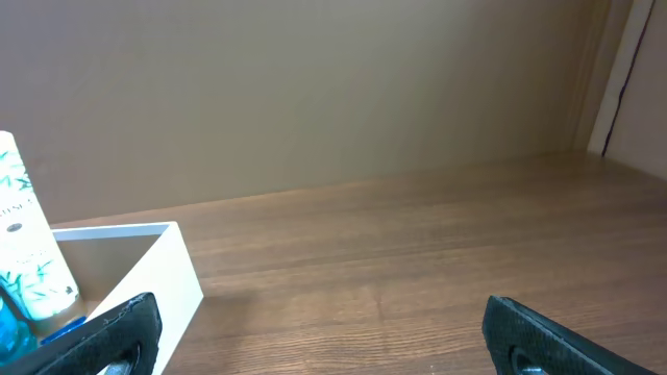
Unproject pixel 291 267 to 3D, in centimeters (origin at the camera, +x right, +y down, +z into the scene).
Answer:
(-4.9, 10.1, 42.4)

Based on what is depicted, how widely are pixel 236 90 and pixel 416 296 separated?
1.364ft

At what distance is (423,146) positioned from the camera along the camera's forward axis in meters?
0.63

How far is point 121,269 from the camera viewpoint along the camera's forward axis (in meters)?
0.38

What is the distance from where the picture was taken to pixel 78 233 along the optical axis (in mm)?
364

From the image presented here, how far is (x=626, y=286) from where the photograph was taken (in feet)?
1.10

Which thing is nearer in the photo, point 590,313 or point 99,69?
point 590,313

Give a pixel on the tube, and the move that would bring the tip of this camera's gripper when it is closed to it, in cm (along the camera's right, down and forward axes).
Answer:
(29, 245), offset (-29.2, 2.2, 23.1)

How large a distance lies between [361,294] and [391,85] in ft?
1.18

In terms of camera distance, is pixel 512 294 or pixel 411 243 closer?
pixel 512 294

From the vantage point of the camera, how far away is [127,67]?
52.0 cm

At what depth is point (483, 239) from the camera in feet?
1.42

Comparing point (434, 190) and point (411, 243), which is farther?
point (434, 190)

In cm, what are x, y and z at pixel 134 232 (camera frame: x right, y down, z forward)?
(-20.8, 4.9, 35.8)

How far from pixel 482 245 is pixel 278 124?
0.37 meters

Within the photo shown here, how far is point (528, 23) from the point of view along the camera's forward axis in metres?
0.55

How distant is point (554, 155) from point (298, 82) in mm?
503

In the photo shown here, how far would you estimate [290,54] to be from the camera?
0.54 meters

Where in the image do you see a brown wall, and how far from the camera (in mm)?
(312, 94), 566 mm
